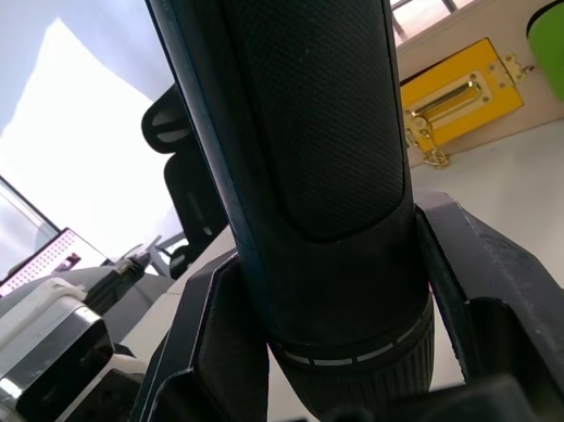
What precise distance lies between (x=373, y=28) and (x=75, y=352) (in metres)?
0.15

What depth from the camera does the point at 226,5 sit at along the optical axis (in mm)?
54

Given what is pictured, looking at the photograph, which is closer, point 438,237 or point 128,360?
point 438,237

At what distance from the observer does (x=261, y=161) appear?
0.204 ft

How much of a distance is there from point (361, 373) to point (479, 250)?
0.03 m

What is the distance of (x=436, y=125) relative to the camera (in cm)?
40.5

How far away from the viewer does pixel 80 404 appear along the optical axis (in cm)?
16.3

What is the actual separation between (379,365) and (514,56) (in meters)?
0.35

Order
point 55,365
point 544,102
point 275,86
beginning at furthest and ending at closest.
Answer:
point 544,102 → point 55,365 → point 275,86

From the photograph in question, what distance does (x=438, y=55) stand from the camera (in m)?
0.37

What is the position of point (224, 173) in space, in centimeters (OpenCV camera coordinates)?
(-0.9, -0.6, 6.6)

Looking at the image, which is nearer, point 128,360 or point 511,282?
point 511,282

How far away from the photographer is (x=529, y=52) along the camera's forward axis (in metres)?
0.33

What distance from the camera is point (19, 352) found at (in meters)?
0.15

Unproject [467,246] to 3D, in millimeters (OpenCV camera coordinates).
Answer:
(29, 6, 65)

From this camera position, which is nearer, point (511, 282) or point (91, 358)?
point (511, 282)

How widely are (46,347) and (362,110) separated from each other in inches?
5.54

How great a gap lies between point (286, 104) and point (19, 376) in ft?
0.46

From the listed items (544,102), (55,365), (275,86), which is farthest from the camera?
(544,102)

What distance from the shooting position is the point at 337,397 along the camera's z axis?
85mm

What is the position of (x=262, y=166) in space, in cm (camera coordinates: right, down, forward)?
(-0.3, -0.7, 6.3)

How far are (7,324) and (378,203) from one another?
146 millimetres

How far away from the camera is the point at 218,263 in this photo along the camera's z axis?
3.32 inches
